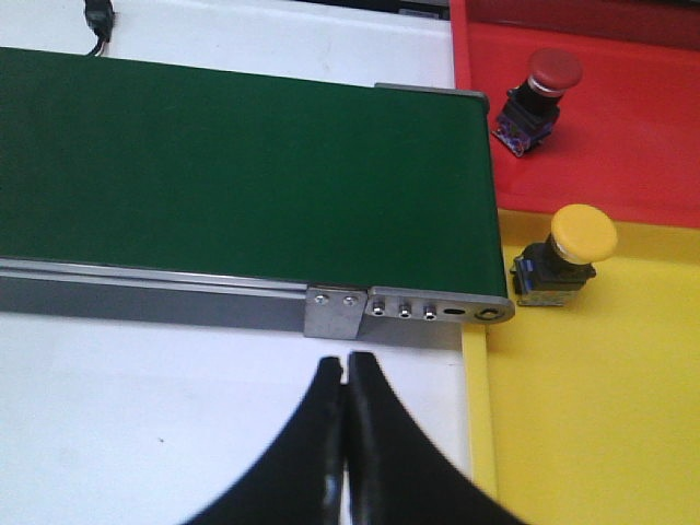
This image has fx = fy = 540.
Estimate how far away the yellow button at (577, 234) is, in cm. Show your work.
Real span ~ 3.6 cm
Endpoints: (554, 239), (614, 227)
Apparent span = sqrt((614 - 554)**2 + (239 - 227)**2) = 61 px
Distance from the camera = focal length * real span / apparent span = 540 * 3.6 / 61 = 31.9 cm
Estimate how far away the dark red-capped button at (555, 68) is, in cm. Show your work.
Real span ~ 3.6 cm
Endpoints: (529, 68), (582, 68)
Apparent span = 582 - 529 = 53 px
Distance from the camera = focal length * real span / apparent span = 540 * 3.6 / 53 = 36.7 cm
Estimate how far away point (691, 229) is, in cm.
37.3
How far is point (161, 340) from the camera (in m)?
0.330
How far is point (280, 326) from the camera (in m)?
0.339
